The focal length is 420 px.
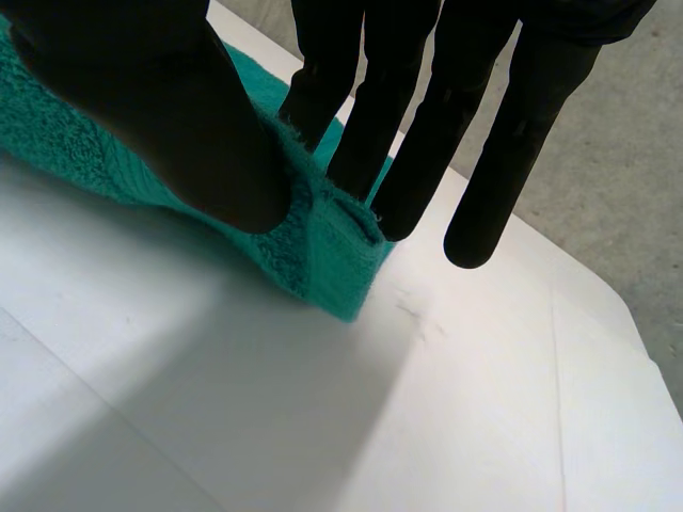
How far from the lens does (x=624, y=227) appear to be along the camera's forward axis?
54.0 cm

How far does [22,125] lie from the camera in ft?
0.556

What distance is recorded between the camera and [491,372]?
0.839 feet

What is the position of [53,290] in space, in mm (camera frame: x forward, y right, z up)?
(156, -106, -14)

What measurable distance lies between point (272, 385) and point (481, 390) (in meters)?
0.130

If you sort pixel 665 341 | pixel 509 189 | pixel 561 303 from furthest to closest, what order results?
1. pixel 665 341
2. pixel 561 303
3. pixel 509 189

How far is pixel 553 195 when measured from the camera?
560 millimetres

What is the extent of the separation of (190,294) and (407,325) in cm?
12.4

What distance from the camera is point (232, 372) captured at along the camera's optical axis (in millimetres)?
170

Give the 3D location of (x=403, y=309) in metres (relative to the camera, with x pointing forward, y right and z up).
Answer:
(0.255, 0.040, -0.035)

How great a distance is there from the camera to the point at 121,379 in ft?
0.482

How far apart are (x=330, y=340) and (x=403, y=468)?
2.57 inches

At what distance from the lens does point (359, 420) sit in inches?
7.33

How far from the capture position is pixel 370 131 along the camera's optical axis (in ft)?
0.457

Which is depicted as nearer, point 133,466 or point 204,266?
point 133,466

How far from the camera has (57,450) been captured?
0.408 feet

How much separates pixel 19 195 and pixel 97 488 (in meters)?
0.123

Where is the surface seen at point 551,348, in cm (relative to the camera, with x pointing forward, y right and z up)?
(31.8, 16.2, -7.3)

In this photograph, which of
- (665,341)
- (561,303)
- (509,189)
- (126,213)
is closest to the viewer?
(509,189)

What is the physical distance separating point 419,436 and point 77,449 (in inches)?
5.52

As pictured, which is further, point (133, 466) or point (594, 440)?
point (594, 440)

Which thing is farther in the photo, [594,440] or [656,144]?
[656,144]

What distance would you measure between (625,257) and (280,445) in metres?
0.564
